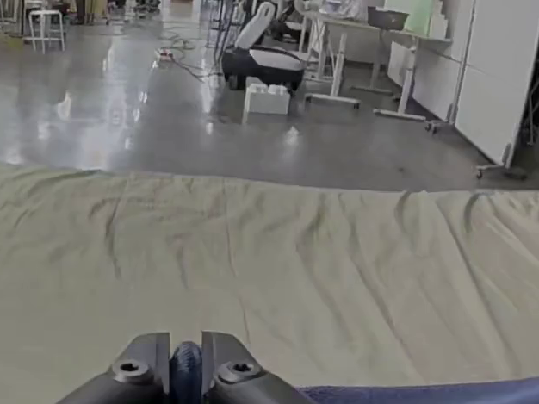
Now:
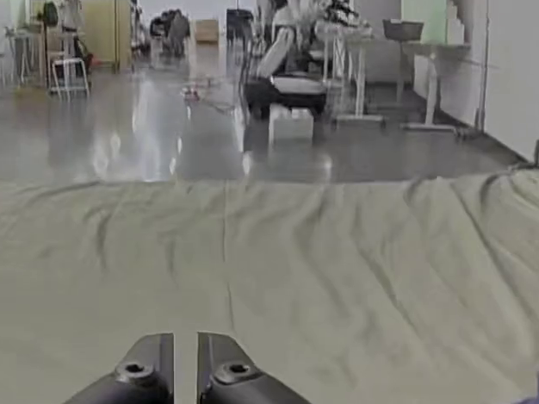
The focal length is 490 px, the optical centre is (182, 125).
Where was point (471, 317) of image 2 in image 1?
[458, 347]
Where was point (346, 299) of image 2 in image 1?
[349, 321]
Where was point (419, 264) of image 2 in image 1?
[411, 288]
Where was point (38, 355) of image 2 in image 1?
[69, 374]
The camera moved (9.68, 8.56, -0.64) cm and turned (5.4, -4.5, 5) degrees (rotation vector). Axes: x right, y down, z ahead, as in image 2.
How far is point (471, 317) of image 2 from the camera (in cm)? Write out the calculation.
Match in image 1: (458, 347)
Lens distortion: too large to triangulate
Depth by eye: about 52.4 cm
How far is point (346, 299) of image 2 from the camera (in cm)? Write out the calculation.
Match in image 1: (349, 321)
Lens distortion: too large to triangulate
Depth by eye: about 59.8 cm
